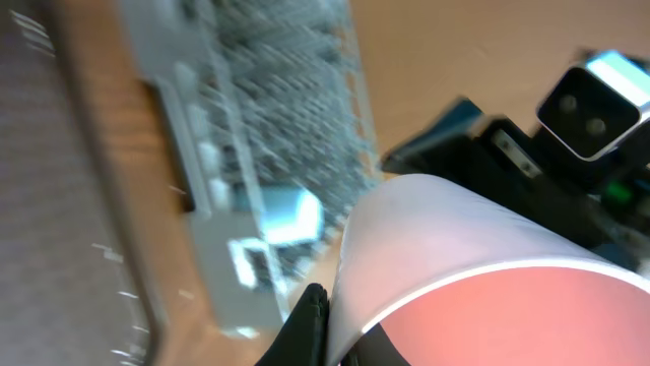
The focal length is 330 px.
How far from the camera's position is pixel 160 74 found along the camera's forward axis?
0.325m

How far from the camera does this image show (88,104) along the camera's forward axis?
0.293m

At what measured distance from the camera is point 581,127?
0.164 metres

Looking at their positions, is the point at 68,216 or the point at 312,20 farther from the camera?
the point at 312,20

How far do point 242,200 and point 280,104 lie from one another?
268 mm

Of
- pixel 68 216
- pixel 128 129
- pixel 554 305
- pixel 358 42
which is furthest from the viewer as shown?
pixel 358 42

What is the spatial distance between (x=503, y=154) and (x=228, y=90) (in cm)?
24.3

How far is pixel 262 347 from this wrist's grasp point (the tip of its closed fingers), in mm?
447

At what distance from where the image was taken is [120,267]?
0.300 meters

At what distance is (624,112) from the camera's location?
0.496 feet

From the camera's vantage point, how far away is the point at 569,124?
16.8 centimetres

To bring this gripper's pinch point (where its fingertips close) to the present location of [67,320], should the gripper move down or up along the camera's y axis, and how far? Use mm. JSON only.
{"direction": "down", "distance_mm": 75}

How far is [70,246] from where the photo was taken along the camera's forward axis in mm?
266

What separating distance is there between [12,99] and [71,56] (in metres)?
0.063

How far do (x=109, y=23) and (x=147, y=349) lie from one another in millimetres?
318

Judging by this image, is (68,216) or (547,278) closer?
(547,278)

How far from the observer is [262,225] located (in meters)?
0.361

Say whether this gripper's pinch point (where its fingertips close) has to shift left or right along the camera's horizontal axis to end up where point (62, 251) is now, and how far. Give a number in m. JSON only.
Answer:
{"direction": "left", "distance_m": 0.210}

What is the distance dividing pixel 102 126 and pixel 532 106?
32.93 inches

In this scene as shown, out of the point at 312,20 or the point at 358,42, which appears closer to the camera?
the point at 312,20

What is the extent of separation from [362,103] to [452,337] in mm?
723

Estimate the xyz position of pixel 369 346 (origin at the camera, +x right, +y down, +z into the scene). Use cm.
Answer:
(0.8, 2.9, 5.9)

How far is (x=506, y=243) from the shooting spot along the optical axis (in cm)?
6.8

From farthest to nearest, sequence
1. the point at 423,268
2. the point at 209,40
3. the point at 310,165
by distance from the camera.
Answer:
the point at 310,165 → the point at 209,40 → the point at 423,268

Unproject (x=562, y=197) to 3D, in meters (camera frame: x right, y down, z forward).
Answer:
(0.126, 0.007, 0.175)

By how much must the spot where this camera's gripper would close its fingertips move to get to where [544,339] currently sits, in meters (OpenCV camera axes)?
(0.066, 0.012, 0.001)

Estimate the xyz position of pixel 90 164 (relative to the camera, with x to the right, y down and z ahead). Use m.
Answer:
(-0.208, -0.017, 0.287)
